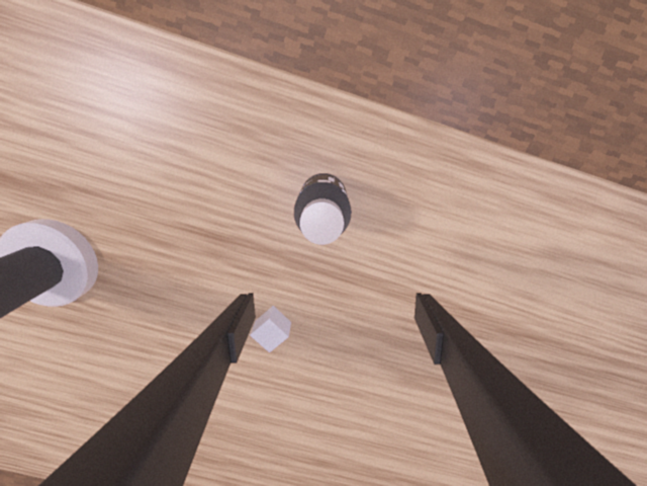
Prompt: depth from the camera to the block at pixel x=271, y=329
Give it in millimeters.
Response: About 351 millimeters from the camera.

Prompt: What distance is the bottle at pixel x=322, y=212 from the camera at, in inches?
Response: Somewhere near 9.2 inches.

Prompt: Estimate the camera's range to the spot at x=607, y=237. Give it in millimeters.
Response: Roughly 346 millimeters.

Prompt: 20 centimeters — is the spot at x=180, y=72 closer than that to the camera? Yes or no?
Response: no

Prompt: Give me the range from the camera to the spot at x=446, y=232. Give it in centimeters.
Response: The depth is 34.6 centimeters.

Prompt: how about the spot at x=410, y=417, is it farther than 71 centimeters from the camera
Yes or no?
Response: no

